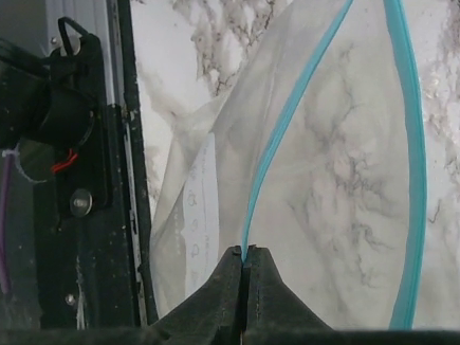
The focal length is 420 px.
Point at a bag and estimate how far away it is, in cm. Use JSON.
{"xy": [304, 169], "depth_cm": 34.9}
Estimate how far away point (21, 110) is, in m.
0.344
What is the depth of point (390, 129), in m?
0.325
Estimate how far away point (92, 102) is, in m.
0.435
